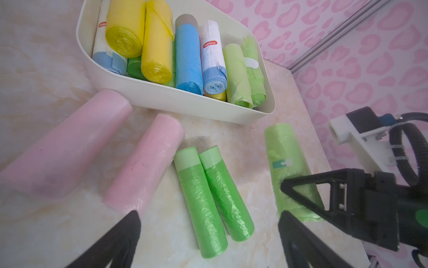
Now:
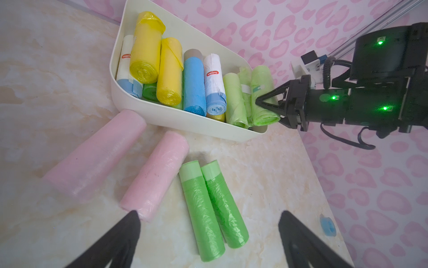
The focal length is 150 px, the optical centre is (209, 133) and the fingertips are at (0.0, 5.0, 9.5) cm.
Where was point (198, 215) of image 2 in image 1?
[197, 208]
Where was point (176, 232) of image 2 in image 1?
[173, 227]
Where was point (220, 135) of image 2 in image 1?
[221, 117]
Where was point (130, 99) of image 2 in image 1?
[108, 76]
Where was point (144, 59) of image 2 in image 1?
[122, 24]
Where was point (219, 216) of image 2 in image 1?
[220, 207]
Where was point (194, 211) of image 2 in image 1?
[192, 204]
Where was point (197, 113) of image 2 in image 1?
[192, 91]
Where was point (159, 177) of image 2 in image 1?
[147, 168]
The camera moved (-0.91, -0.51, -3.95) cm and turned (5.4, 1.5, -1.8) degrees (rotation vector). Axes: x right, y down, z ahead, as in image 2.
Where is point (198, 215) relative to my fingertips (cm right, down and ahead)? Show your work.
Match in image 1: (197, 208)
Lens distortion: small, but non-square pixels can throw off triangulation
Depth ≈ 24.2 cm
Right of the camera ≈ -1.7 cm
Down from the camera ≈ 12.3 cm
From the fingertips = (right, down, depth) − fingertips = (-1.7, 12.3, 24.2) − (0.0, 5.0, 9.5) = (-1.7, 7.3, 14.7) cm
If I closed now, would that point be between the fingertips? no
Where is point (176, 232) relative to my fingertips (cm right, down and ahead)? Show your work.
Match in image 1: (173, 227)
Lens distortion: small
With the camera's turn undone = (173, 227) rotated by (-5.4, -1.5, 1.8) degrees = (163, 247)
Shift in y = 247 − 232 = 15 px
Pixels from centre = 247 − 133 = 114 px
Depth = (focal length × move down − pixels from centre × move ahead) ÷ shift = (150 × (-0.51) − 114 × (-3.95)) ÷ 15 = (-76.5 − (-450.3)) ÷ 15 = 373.8 ÷ 15 = 24.9 cm
Right of the camera ≈ -5.5 cm
Down from the camera ≈ 15.4 cm
From the fingertips = (right, down, depth) − fingertips = (-5.5, 15.4, 24.9) − (0.0, 5.0, 9.5) = (-5.5, 10.4, 15.4) cm
If I closed now, would that point be between the fingertips? no
